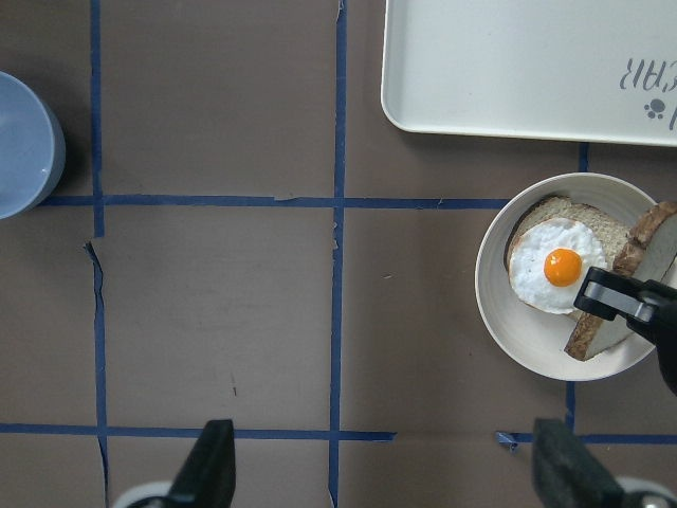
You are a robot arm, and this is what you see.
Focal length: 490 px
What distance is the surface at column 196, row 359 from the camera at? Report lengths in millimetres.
501 mm

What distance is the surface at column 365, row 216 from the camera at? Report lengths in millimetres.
489 mm

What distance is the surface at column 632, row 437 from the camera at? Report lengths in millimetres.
502 mm

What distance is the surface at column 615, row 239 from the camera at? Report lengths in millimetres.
467 mm

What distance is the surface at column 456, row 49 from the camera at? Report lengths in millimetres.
476 mm

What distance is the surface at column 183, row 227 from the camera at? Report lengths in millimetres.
492 mm

